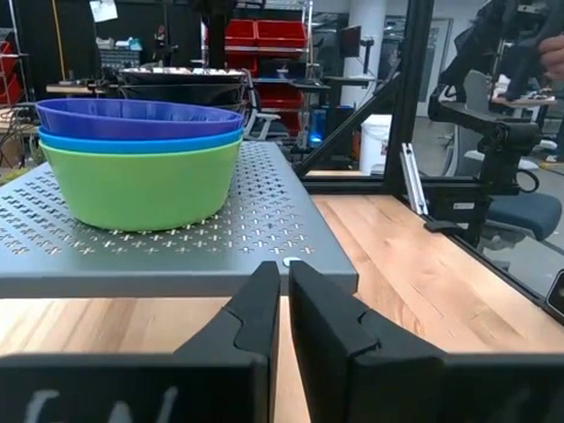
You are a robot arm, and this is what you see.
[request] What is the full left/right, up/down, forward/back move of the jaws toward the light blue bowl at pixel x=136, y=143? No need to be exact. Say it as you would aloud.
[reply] left by sixty-four millimetres, up by twenty-six millimetres and forward by eighty-two millimetres
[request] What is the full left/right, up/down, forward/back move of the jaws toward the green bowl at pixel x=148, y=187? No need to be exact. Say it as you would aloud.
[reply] left by sixty-two millimetres, up by three millimetres and forward by eighty-nine millimetres
